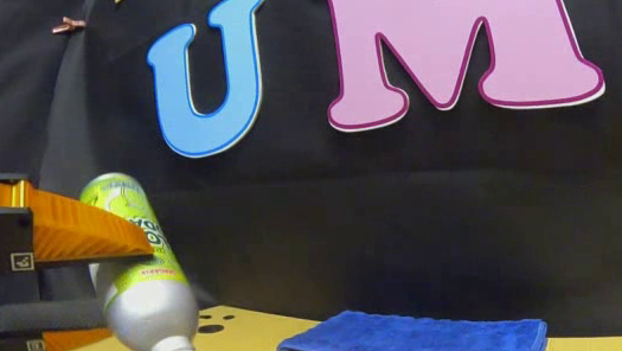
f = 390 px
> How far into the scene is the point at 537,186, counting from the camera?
39.4 cm.
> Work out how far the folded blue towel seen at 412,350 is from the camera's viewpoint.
40.8 cm.
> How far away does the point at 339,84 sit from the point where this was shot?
52.6 cm.
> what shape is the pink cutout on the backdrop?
A letter M
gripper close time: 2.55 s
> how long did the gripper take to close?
The gripper took 2.55 s to close.
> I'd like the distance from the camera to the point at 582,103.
34.6 cm.
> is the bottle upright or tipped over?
It's tipped at an angle, with its narrower end pointing down.
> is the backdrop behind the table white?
No, the backdrop is black.
